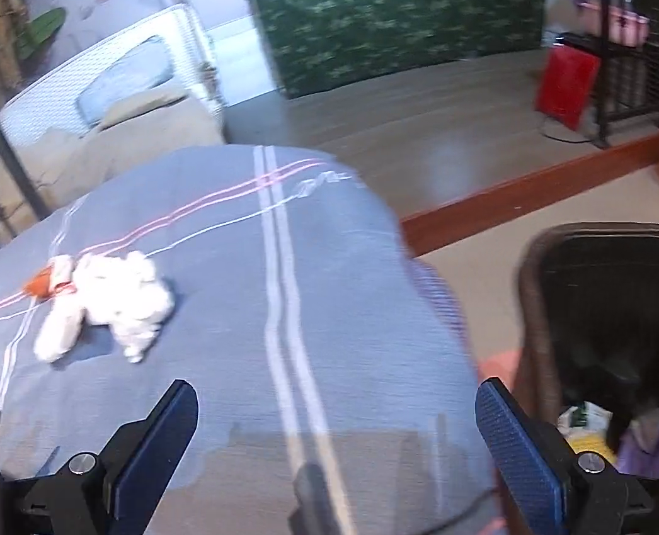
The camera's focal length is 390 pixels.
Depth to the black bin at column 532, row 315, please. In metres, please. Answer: 0.227 m
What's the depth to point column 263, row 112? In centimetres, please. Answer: 203.5 cm
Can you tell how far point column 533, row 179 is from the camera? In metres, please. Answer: 1.084 m
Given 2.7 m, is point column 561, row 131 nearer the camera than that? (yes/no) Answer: yes
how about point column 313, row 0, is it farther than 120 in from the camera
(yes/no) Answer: no
